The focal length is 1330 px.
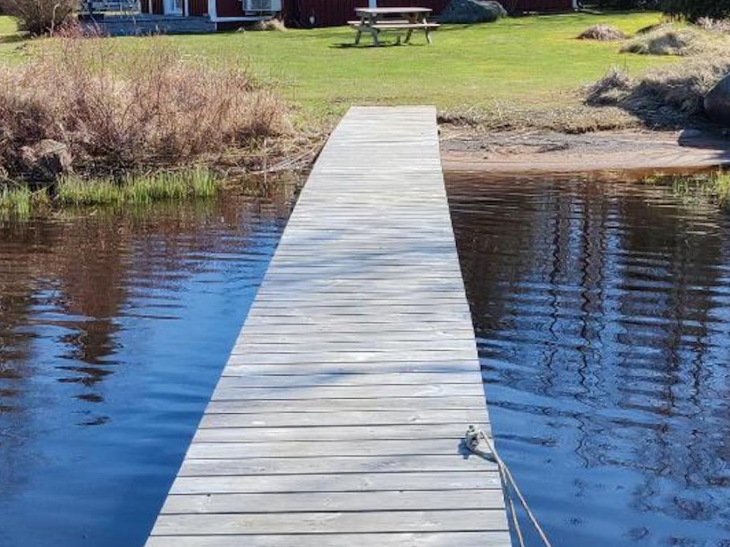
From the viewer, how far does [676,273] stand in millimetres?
12107

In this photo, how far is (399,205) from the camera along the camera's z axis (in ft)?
40.7

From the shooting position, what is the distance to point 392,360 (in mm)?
7646

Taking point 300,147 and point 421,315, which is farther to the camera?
point 300,147

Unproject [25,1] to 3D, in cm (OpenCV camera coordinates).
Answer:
(-883, -709, 3447)

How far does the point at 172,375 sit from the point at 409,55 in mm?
20162

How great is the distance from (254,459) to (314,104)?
15350 mm

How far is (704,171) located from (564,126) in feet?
9.00

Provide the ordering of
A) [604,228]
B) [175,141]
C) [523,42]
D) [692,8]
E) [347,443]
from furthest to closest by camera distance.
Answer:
1. [523,42]
2. [692,8]
3. [175,141]
4. [604,228]
5. [347,443]

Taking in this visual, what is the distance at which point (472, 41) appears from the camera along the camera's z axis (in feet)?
103

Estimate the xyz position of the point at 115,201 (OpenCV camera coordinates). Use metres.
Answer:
(-3.01, -0.87, 15.95)

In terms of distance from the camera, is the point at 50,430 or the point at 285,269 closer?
the point at 50,430

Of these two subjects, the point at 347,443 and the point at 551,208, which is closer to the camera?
the point at 347,443

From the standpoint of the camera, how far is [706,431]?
8047 mm

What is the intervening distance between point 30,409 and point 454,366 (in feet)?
9.42

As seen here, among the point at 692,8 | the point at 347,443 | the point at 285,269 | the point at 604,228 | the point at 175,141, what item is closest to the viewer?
the point at 347,443

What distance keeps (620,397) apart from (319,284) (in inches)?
91.1

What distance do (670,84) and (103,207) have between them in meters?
10.5

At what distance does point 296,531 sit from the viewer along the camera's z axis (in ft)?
17.9

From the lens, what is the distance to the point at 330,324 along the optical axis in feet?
27.8

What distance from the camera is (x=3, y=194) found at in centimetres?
1587

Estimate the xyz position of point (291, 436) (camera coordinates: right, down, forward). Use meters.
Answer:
(-0.36, 0.80, 6.49)

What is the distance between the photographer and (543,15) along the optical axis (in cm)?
3794
